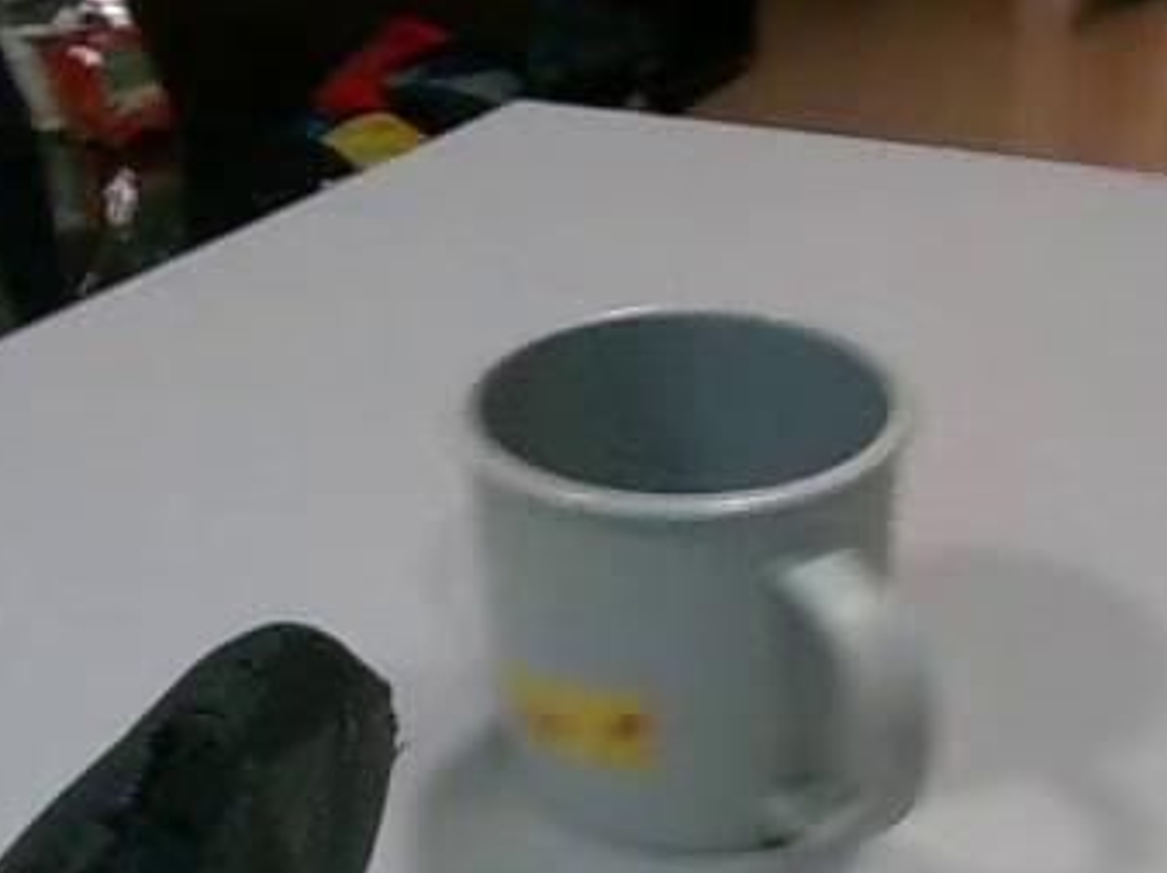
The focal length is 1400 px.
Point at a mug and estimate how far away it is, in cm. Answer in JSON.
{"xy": [681, 571], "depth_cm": 22.2}
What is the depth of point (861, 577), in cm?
23.2
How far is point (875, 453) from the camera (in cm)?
23.4
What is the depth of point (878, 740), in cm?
22.5
